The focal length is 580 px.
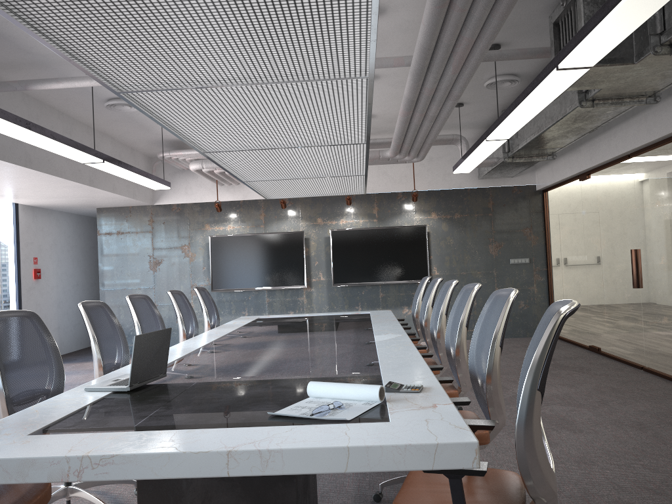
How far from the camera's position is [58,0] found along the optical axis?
81.1 inches

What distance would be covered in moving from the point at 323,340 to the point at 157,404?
210cm

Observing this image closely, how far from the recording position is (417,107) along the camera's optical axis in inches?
221

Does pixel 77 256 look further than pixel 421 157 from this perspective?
Yes

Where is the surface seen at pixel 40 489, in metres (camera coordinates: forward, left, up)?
(2.43, 1.24, -0.99)

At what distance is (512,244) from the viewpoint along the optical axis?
9.72 metres

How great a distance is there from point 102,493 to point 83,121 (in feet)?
17.5

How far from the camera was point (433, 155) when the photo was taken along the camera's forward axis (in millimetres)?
9816

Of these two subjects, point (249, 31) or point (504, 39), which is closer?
point (249, 31)

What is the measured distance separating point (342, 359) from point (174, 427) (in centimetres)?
155

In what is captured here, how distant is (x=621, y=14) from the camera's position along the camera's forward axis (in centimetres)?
274

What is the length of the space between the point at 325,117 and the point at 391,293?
6.24m

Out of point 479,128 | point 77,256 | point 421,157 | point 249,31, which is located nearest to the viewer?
point 249,31

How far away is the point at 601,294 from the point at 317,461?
6.72m

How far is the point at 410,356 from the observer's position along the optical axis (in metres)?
3.59

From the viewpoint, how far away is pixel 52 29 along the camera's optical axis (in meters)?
2.30

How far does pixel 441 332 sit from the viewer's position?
15.7 feet

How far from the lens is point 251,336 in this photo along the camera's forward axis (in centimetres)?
511

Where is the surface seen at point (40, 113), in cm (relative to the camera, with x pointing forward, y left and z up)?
(654, 332, 156)

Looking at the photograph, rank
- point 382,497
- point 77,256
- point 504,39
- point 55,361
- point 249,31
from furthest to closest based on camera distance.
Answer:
1. point 77,256
2. point 504,39
3. point 55,361
4. point 382,497
5. point 249,31

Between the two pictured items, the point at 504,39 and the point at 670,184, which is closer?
the point at 504,39

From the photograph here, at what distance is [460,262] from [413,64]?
575 centimetres

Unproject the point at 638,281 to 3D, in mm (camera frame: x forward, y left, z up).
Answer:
(6532, -3399, -328)
